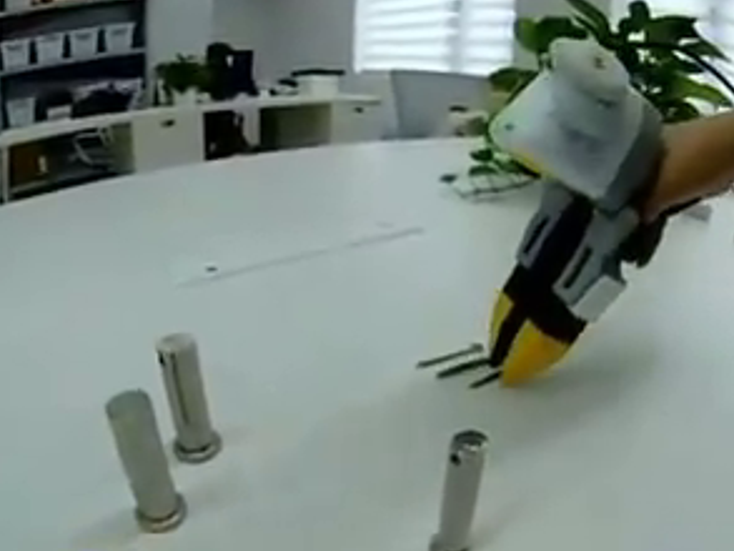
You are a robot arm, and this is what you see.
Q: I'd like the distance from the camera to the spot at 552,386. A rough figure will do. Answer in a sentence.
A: It's 13 inches away.
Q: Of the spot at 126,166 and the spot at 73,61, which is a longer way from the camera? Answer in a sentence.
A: The spot at 73,61 is farther.
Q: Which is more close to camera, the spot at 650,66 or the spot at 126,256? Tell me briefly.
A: the spot at 126,256
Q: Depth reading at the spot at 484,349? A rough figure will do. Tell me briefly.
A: Estimated at 14 inches.
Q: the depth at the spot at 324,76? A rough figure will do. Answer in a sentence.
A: I'd say 153 inches.
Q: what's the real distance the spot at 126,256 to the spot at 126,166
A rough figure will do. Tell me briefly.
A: Around 108 inches, point to point.
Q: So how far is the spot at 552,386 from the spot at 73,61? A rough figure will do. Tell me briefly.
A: Approximately 213 inches.
